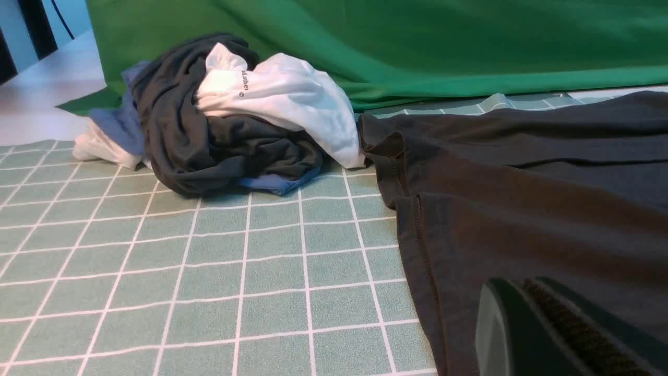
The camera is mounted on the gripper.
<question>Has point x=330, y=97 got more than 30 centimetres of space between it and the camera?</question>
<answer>yes</answer>
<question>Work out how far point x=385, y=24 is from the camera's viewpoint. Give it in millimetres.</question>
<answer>613 millimetres</answer>
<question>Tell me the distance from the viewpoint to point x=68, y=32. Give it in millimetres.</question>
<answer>1097 millimetres</answer>
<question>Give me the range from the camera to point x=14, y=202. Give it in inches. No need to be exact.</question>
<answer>18 inches</answer>
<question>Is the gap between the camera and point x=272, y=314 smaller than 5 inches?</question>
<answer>no</answer>
